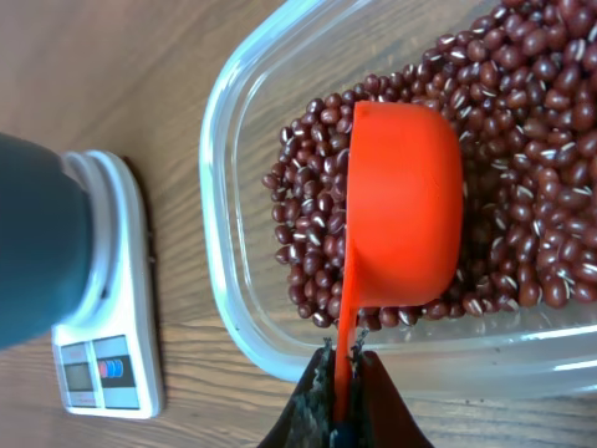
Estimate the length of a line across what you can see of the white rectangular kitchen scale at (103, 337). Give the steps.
True size ≈ 20.9 cm
Edge pixels: (86, 154), (112, 416)
Size in pixels = √((112 − 86)² + (416 − 154)²) = 263 px
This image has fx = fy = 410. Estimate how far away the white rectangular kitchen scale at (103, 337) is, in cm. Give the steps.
Depth = focal length × true size ÷ size in pixels = 410 × 20.9 ÷ 263 = 32.6 cm
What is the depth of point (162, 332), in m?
0.303
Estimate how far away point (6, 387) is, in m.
0.533
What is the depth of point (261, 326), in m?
0.237
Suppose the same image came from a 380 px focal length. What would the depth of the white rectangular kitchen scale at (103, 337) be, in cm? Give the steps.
Depth = focal length × true size ÷ size in pixels = 380 × 20.9 ÷ 263 = 30.2 cm
